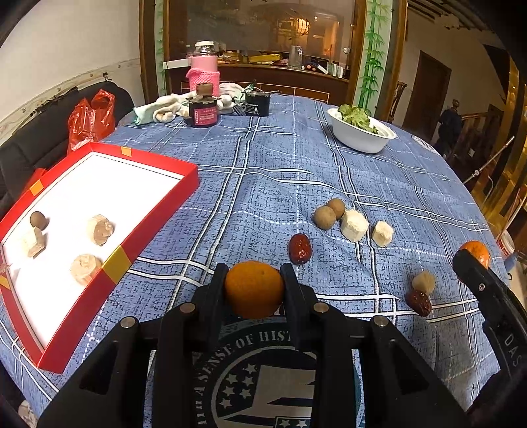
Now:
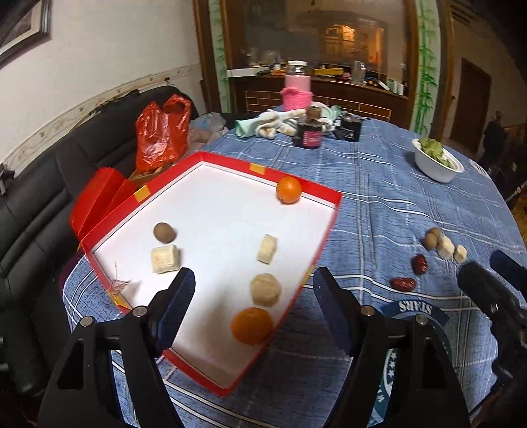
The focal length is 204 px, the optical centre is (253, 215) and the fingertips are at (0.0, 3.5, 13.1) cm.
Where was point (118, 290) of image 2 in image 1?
[4, 272]
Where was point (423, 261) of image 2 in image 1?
[304, 243]
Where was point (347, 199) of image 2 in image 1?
[217, 172]
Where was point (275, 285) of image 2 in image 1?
[91, 265]
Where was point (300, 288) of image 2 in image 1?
[108, 270]
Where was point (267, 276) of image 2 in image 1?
[87, 256]
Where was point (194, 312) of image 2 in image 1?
[41, 289]
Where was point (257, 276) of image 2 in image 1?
[79, 256]
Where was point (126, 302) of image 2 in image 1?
[11, 283]
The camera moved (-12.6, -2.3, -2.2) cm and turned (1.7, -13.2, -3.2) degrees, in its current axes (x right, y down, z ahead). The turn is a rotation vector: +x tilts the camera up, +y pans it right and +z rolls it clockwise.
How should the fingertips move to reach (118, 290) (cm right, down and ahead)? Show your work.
Same point in image 1: (4, 272)
Lens distortion: too large to triangulate
Estimated depth ≈ 15.6 cm
Right of the camera ≈ -13.1 cm
Down from the camera ≈ 7.3 cm
Offset = (right, down, depth) - fingertips = (-13.1, 7.3, 15.6) - (0.0, 3.5, 13.1) = (-13.1, 3.8, 2.5) cm
Would closing now pinch that exact spot? no
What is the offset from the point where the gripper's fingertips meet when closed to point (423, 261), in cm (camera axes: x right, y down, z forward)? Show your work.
Same point in image 1: (304, 243)
Lens distortion: too large to triangulate
Estimated depth ≈ 17.4 cm
Right of the camera ≈ 20.1 cm
Down from the camera ≈ 5.4 cm
Offset = (right, down, depth) - fingertips = (20.1, 5.4, 17.4) - (0.0, 3.5, 13.1) = (20.1, 1.9, 4.3) cm
Would closing now pinch that exact spot? no
